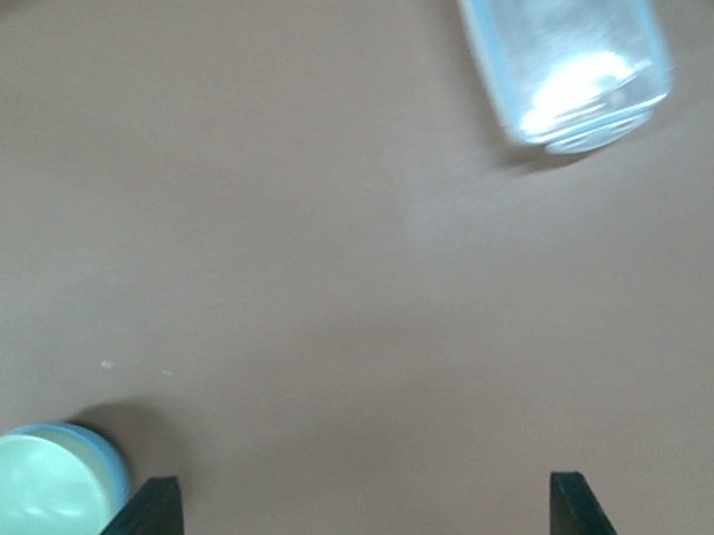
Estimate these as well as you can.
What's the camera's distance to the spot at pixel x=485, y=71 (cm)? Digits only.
49.9
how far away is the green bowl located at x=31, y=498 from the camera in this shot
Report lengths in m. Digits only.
0.603
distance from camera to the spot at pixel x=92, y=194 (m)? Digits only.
0.605
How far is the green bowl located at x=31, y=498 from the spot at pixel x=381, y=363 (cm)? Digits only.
34.7
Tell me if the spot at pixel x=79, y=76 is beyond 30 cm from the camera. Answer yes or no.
Yes.
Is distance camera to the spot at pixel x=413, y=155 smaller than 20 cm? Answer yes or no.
No.
